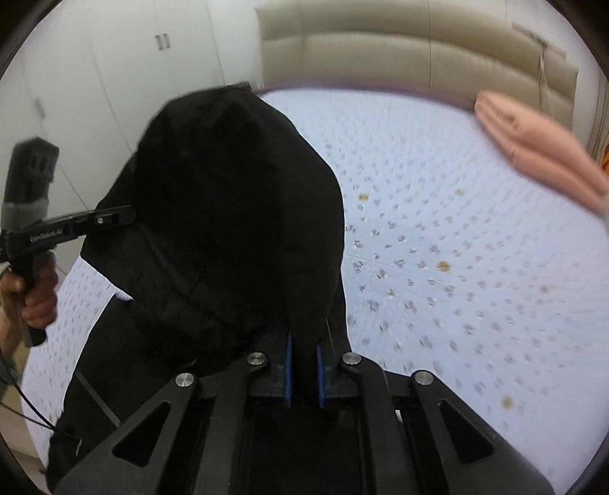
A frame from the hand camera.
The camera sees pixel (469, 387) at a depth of 8 inches.
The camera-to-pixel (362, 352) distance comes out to 10 inches.
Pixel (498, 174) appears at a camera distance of 18 inches.
